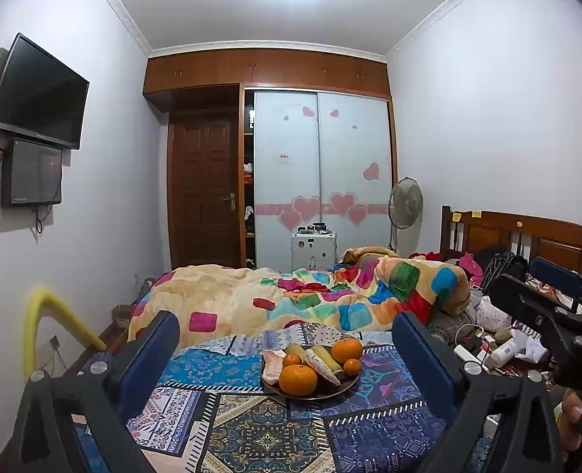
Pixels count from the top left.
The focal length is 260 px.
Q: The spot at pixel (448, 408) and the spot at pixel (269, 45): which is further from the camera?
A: spot at pixel (269, 45)
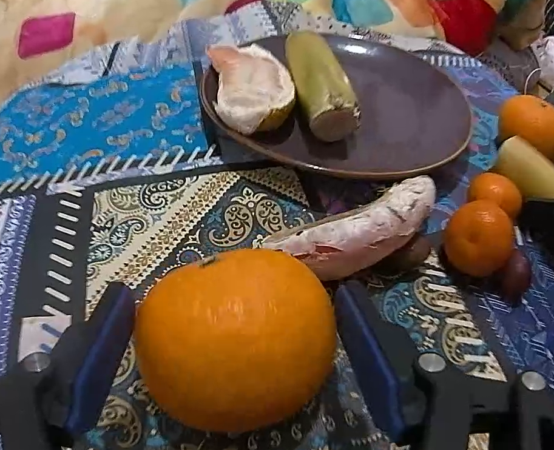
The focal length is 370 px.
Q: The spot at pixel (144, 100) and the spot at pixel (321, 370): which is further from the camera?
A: spot at pixel (144, 100)
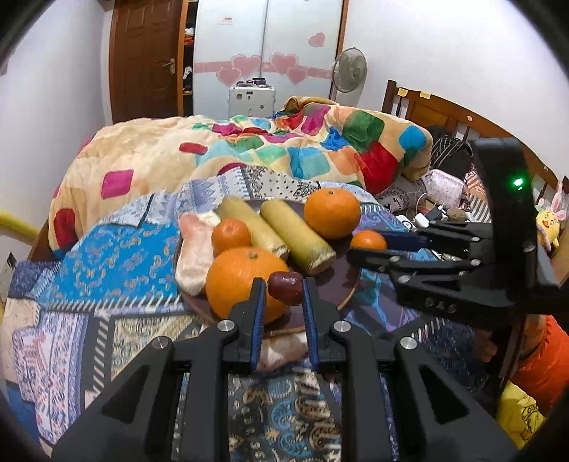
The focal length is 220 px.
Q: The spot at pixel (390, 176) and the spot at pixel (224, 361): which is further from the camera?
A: spot at pixel (390, 176)
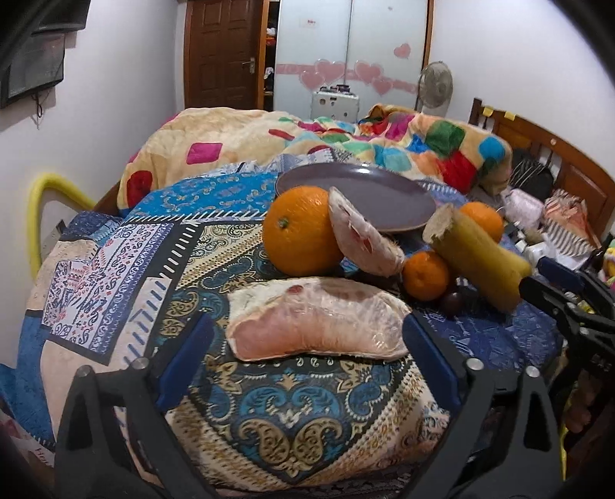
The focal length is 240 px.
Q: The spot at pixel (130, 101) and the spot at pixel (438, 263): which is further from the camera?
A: spot at pixel (130, 101)
